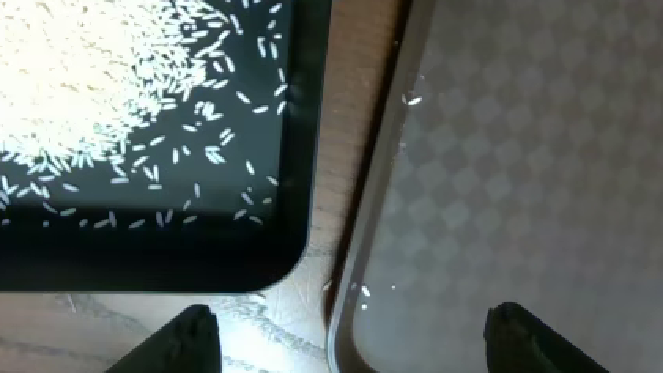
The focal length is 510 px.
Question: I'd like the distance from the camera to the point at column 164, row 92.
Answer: 210 millimetres.

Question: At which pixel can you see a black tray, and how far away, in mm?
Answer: column 77, row 260, 209 millimetres

